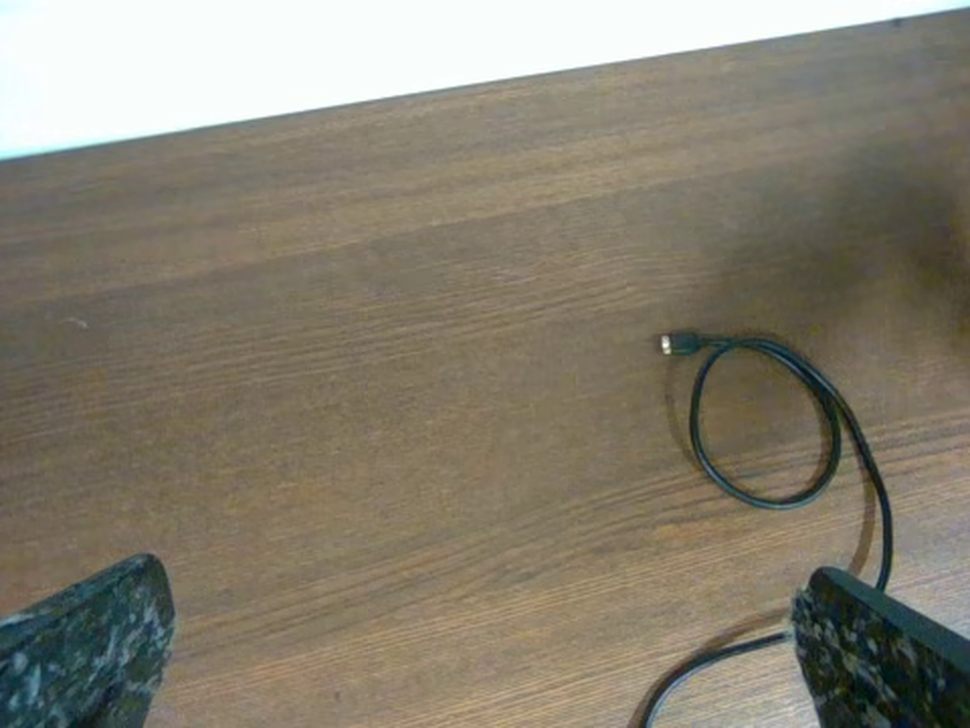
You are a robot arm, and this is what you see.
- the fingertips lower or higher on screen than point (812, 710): higher
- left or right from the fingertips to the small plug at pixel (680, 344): right
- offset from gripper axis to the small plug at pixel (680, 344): right: 0.134 metres and down: 0.127 metres
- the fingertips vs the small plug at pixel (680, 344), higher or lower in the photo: lower
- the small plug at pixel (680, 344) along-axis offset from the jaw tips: 0.372 metres
